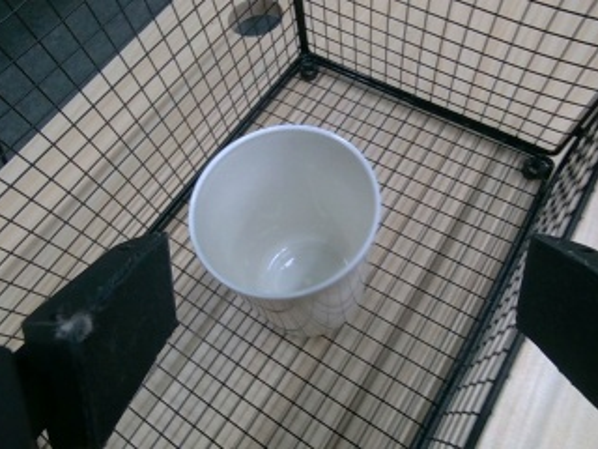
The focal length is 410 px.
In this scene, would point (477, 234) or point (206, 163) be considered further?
point (206, 163)

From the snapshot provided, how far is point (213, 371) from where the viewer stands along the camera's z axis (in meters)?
0.233

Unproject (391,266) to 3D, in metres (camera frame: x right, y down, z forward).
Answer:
(0.057, 0.026, 0.248)

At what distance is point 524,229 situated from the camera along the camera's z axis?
243mm

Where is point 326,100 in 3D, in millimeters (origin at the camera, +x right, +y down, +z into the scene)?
(21, -95, 310)

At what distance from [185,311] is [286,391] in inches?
3.09

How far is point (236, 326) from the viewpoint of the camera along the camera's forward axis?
24.3cm

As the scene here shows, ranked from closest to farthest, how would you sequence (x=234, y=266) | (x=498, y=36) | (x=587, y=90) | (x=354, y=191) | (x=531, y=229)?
1. (x=354, y=191)
2. (x=234, y=266)
3. (x=531, y=229)
4. (x=587, y=90)
5. (x=498, y=36)

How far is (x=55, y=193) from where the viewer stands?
0.983 feet

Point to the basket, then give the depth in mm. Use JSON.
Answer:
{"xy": [436, 103], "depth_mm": 299}

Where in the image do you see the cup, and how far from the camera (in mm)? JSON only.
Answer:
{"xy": [286, 225], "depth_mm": 246}

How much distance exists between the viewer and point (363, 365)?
0.226 metres

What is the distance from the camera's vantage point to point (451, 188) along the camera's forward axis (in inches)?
10.49

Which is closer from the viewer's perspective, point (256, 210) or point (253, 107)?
point (256, 210)

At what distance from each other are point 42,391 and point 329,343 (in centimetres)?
18.7

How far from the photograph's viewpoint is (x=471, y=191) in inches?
10.36

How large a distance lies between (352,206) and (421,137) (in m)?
0.119

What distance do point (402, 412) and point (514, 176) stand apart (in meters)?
0.166

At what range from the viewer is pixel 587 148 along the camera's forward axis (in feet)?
0.609
